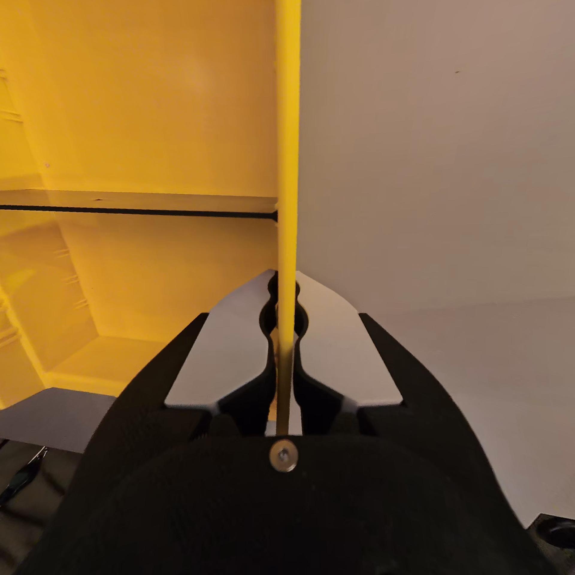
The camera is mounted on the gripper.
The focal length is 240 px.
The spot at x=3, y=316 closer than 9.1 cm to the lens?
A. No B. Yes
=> A
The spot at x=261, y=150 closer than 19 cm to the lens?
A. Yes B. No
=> A
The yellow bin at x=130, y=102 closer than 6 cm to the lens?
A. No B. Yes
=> A
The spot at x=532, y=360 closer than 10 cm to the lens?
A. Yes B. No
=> B
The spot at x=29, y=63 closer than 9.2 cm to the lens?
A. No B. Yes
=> A
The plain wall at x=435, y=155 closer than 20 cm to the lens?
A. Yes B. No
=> A
